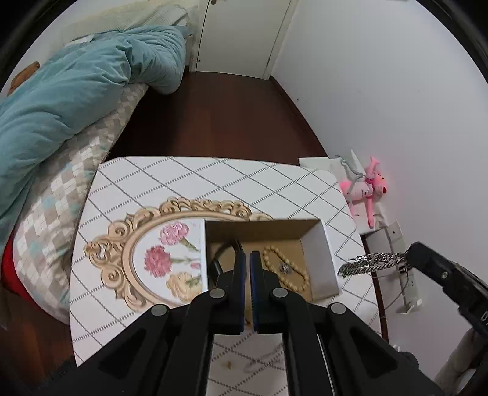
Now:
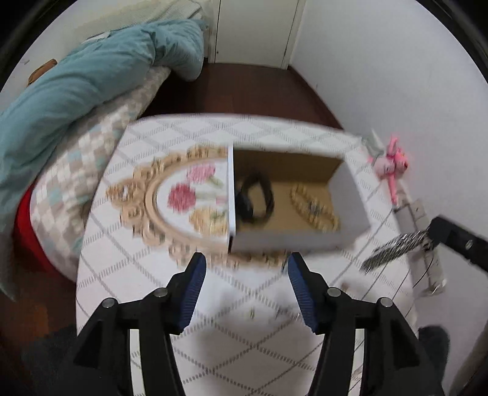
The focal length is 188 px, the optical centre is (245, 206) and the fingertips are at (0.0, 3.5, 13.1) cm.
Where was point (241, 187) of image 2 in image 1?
[215, 253]
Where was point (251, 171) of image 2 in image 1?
[224, 238]
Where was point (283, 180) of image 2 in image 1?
[257, 240]
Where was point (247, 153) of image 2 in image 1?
[220, 223]
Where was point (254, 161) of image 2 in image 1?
[227, 228]
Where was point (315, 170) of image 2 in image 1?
[289, 229]
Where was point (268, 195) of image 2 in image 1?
[241, 258]
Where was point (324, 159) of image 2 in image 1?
[298, 221]
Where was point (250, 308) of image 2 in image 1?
[227, 360]
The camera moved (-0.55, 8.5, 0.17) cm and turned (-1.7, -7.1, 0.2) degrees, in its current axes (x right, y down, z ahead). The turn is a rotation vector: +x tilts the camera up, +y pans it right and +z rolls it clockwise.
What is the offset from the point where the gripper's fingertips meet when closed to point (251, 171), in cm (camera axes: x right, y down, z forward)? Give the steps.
In image 1: (224, 238)
Lens distortion: small
With the camera's turn undone = (224, 238) rotated by (1.7, 7.1, -0.2) degrees = (248, 232)
Parallax in y = 232 - 171 = 61 px
Pixels from centre = 232 - 206 = 26 px
Depth = (focal length × move down - pixels from centre × move ahead) / parallax = (188 × 8.5 - 26 × 0.17) / 61 = (1598 - 4.42) / 61 = 1593.58 / 61 = 26.1 cm
Right of the camera ≈ 0.7 cm
Down from the camera ≈ -5.0 cm
From the fingertips = (right, down, depth) - fingertips = (0.7, -5.0, 26.1) - (0.0, 3.5, 13.1) = (0.7, -8.5, 13.0) cm
Between the fingers? no
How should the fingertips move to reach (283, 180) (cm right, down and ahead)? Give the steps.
In image 1: (257, 240)
Lens distortion: small
With the camera's turn undone = (257, 240) rotated by (1.7, 7.1, -0.2) degrees = (281, 235)
Parallax in y = 235 - 180 = 55 px
Pixels from centre = 235 - 206 = 29 px
Depth = (focal length × move down - pixels from centre × move ahead) / parallax = (188 × 8.5 - 29 × 0.17) / 55 = (1598 - 4.93) / 55 = 1593.07 / 55 = 29.0 cm
Right of the camera ≈ 5.9 cm
Down from the camera ≈ -4.2 cm
From the fingertips = (right, down, depth) - fingertips = (5.9, -4.2, 29.0) - (0.0, 3.5, 13.1) = (5.9, -7.7, 15.9) cm
Between the fingers? no
